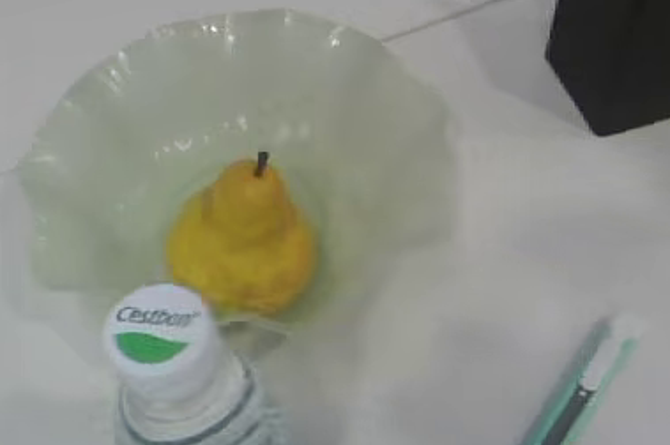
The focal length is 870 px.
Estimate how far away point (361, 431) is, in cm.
41.3
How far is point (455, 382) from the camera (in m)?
0.420
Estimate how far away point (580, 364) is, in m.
0.408
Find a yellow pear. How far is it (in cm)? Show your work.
Location: (241, 242)
Edges: (205, 190), (277, 311)
Apparent size = √((277 − 205)² + (311 − 190)²) = 141 px
Actual size ≈ 6.9 cm
Depth = focal length × actual size ÷ apparent size = 870 × 6.9 ÷ 141 = 42.6 cm
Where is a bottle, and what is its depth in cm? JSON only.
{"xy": [200, 429], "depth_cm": 26.8}
